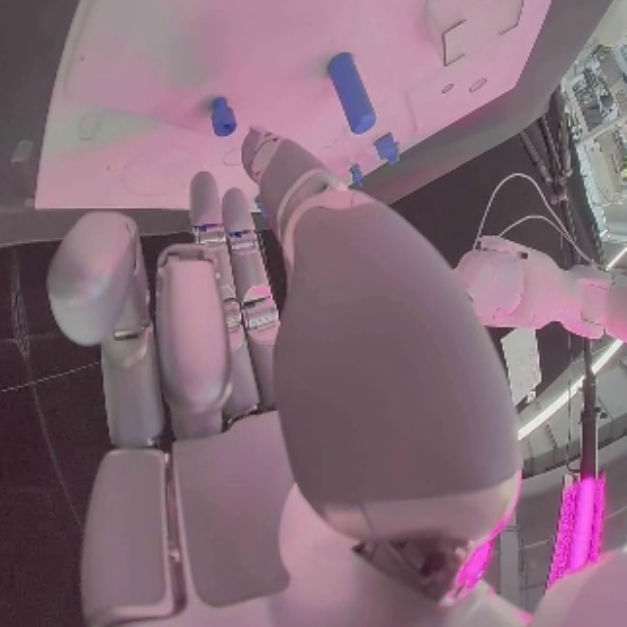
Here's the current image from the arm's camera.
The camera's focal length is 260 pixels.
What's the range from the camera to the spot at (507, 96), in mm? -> 272 mm
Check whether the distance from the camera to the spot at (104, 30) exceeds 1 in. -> yep
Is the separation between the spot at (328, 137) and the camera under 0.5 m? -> yep
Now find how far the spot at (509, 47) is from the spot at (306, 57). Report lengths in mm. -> 216 mm
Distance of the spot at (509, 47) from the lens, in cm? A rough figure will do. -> 16 cm
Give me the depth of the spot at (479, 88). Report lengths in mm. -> 220 mm
